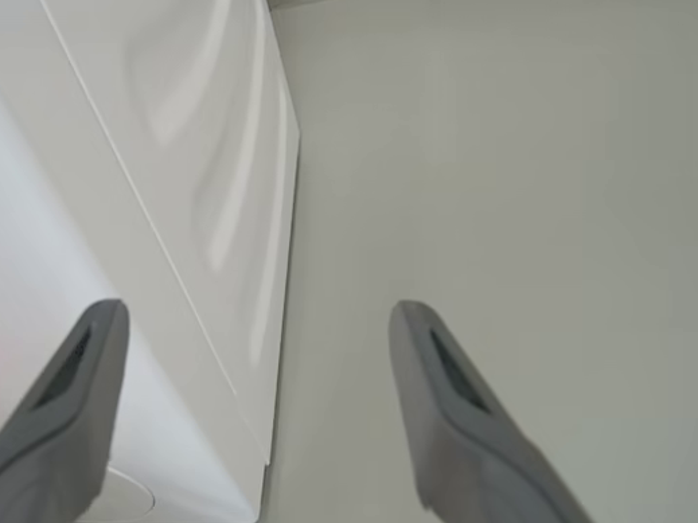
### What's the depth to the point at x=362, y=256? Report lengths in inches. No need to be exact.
Approximately 23in.

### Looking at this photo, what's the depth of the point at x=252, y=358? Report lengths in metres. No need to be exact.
I'd estimate 0.44m.

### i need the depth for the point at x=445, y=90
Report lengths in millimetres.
734mm or so.

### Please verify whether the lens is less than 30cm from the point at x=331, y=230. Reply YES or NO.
NO

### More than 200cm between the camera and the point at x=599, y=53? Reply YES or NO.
NO

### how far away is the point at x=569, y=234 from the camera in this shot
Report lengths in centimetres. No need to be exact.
Close to 57cm.

